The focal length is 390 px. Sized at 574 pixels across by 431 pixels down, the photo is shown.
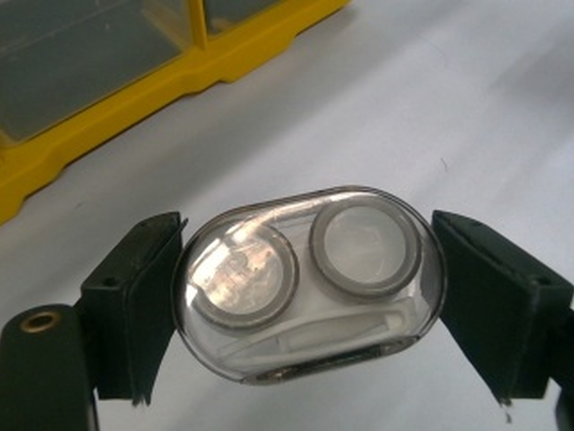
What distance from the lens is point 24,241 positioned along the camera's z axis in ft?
0.593

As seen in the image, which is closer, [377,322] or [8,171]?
[377,322]

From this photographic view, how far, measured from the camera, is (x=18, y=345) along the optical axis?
58 mm

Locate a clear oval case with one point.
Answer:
[307,277]

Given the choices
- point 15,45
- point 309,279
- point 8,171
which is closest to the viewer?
point 309,279

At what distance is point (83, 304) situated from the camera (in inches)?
2.61

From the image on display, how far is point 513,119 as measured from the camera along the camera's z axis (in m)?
0.245

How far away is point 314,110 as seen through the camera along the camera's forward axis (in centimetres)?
23.7

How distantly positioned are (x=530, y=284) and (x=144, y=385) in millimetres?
73

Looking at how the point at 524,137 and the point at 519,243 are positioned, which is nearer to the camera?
the point at 519,243

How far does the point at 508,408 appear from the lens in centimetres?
16.0

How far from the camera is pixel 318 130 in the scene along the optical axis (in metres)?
0.230

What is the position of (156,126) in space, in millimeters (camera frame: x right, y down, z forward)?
(-75, -51, 222)

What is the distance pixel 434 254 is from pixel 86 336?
0.069m

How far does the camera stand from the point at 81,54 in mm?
173

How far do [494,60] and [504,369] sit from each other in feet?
0.841

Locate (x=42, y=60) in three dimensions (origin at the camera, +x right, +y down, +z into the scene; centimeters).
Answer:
(-10.5, -6.7, 16.0)

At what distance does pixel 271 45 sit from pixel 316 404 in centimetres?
20.5
